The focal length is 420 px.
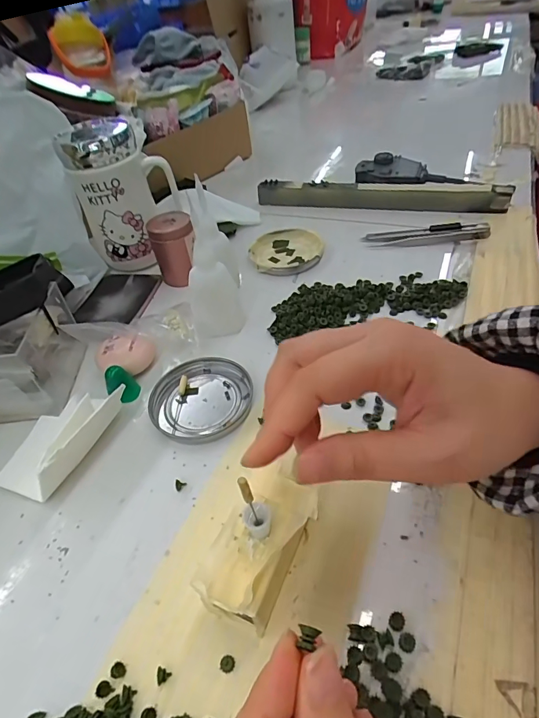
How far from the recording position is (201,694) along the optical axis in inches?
7.98

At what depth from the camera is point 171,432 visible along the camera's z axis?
31.4 cm

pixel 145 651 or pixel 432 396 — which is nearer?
pixel 432 396

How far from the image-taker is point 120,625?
0.227 meters

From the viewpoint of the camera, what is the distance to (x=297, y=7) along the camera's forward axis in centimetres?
115.1

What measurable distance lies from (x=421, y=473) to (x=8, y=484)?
0.275 meters

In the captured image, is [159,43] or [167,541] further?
[159,43]

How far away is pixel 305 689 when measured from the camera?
0.128 metres

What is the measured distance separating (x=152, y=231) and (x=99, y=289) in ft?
0.321

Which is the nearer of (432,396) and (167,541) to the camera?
(432,396)

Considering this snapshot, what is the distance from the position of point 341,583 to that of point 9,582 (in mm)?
195

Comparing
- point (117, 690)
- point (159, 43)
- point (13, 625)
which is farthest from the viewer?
point (159, 43)

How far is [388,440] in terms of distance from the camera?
17.2 centimetres

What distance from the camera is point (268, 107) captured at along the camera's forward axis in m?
0.900

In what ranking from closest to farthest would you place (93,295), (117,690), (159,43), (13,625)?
(117,690) → (13,625) → (93,295) → (159,43)

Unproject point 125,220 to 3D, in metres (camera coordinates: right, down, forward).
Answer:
(-0.149, -0.143, 0.436)

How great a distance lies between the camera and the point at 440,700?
19.2 centimetres

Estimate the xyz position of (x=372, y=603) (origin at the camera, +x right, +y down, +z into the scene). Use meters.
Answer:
(0.054, 0.128, 0.222)

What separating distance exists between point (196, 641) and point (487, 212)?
0.502 metres

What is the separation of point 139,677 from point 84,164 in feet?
1.342

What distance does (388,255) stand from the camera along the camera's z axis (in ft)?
1.530

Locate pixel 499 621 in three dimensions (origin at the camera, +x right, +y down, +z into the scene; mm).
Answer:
(114, 130, 210)

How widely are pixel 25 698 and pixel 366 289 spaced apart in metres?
0.367
